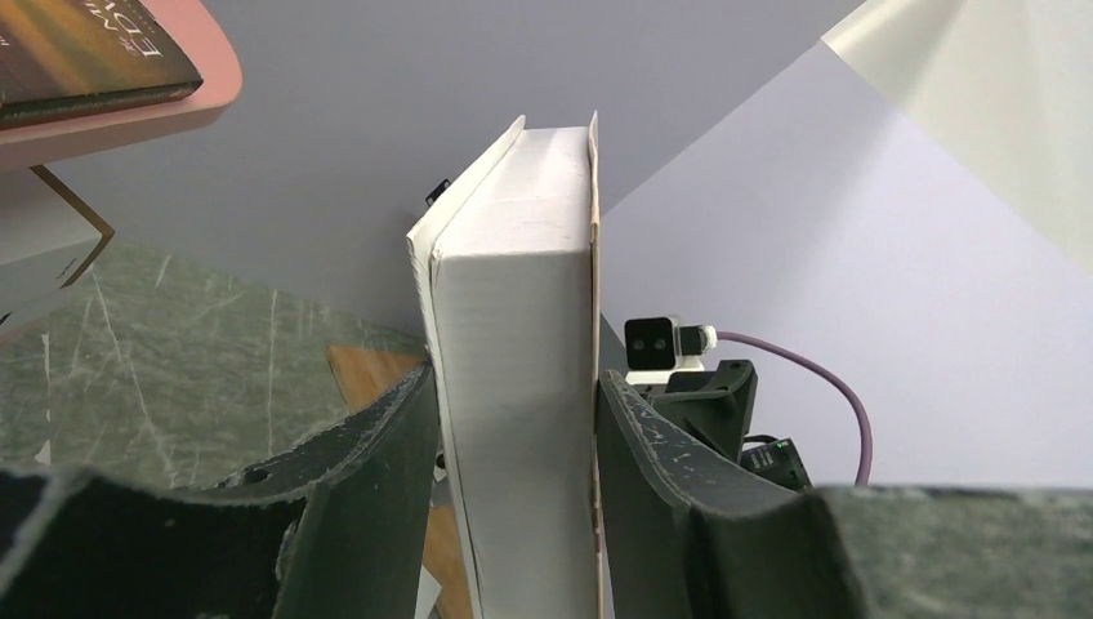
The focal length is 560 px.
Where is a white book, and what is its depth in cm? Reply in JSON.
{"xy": [503, 239], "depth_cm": 13.3}
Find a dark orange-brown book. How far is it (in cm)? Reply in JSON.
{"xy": [93, 61], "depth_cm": 17.8}
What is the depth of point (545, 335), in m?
0.13
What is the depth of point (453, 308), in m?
0.13
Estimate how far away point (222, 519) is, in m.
0.05
